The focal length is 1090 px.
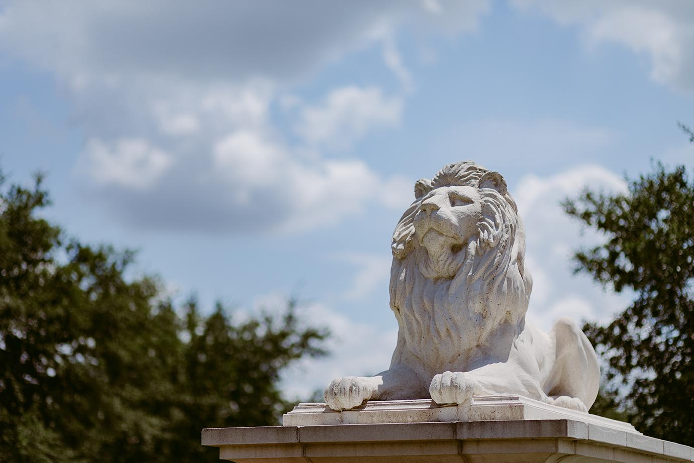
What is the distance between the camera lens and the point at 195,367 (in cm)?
3011

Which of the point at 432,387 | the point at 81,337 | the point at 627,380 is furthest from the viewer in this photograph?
the point at 81,337

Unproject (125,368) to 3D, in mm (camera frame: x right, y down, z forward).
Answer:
(-5944, 3682, 29141)

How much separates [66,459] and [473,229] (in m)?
17.7

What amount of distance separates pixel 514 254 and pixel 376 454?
6.33 feet

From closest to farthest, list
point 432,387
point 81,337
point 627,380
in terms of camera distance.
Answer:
1. point 432,387
2. point 627,380
3. point 81,337

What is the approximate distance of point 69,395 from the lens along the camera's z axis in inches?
999

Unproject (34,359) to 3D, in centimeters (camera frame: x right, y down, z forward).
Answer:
(-701, 286, 2436)

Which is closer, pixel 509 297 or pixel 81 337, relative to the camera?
pixel 509 297

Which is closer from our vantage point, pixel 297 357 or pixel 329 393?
pixel 329 393

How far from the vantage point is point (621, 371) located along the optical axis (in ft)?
57.0

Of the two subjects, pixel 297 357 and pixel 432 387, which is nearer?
pixel 432 387

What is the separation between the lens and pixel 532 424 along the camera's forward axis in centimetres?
689

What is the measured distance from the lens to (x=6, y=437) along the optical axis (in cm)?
2211

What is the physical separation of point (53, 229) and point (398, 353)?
18716 mm

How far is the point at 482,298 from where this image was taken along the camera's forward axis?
8023 mm

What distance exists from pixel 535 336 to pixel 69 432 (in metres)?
19.0

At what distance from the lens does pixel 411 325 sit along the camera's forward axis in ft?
27.1

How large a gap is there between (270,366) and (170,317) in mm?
3759

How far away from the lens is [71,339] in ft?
83.6

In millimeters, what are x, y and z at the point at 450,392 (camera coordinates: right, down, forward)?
(693, 1075, 7262)

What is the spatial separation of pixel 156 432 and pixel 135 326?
2864 millimetres

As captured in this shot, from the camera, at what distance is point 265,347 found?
3072 cm
